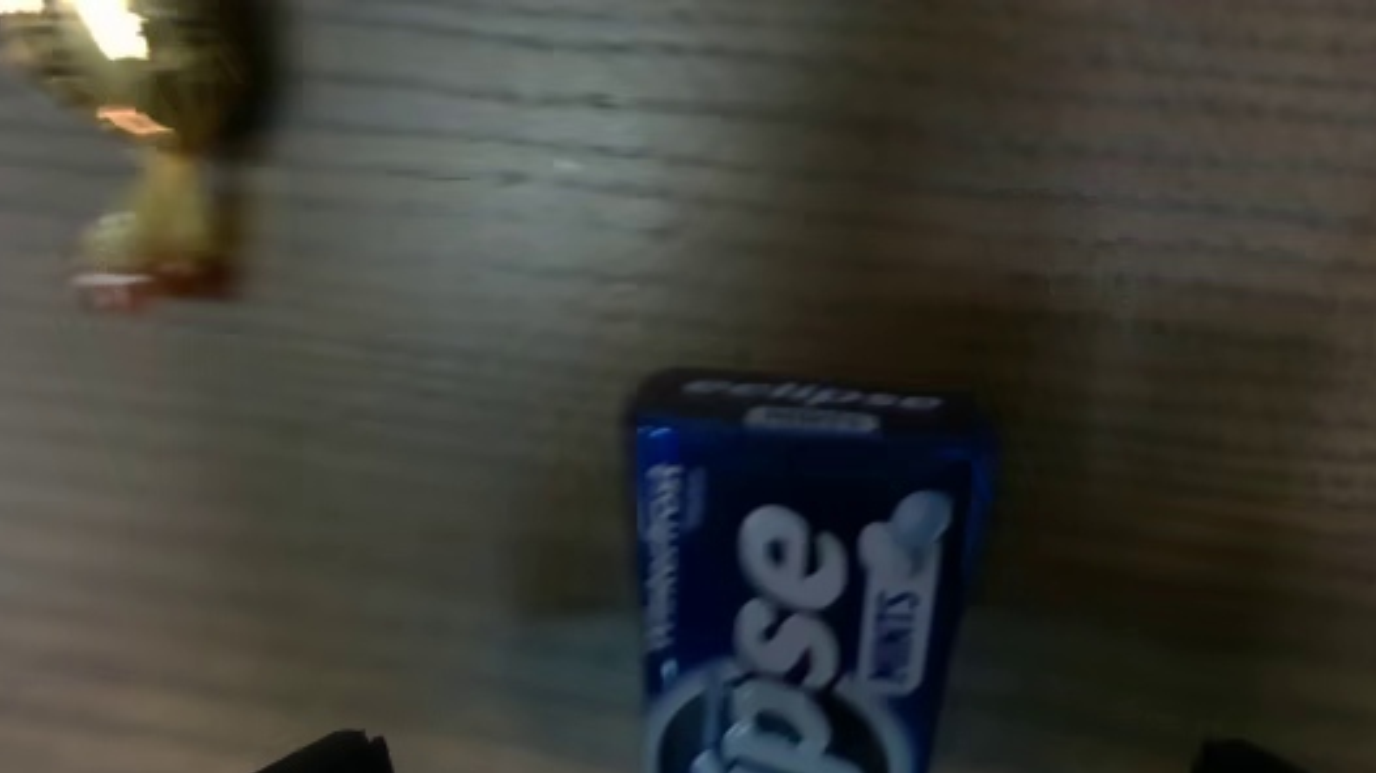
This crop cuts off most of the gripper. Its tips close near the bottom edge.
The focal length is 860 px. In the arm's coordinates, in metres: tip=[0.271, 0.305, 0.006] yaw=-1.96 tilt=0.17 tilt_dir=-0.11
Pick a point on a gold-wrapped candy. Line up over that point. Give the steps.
Gold-wrapped candy: pixel (152, 157)
Going straight down, the gripper lands at: (802, 740)
Gap right in the image ≈ -0.077 m
Gap up in the image ≈ 0.062 m
Image right, in the arm's axes = (cos(yaw), sin(yaw)) = (cos(-1.96), sin(-1.96)) = (-0.379, -0.925)
Image up, in the arm's axes = (-sin(yaw), cos(yaw)) = (0.925, -0.379)
Move = gap right × image right + gap up × image up = -0.077 × (-0.379, -0.925) + 0.062 × (0.925, -0.379) = (0.087, 0.048) m
New position = tip + move = (0.271, 0.305) + (0.087, 0.048) = (0.358, 0.353) m
Length of the move = √(0.087² + 0.048²) = 0.099 m
Lined up already (within 0.02 m)? 0.099 ≥ 0.02, so no
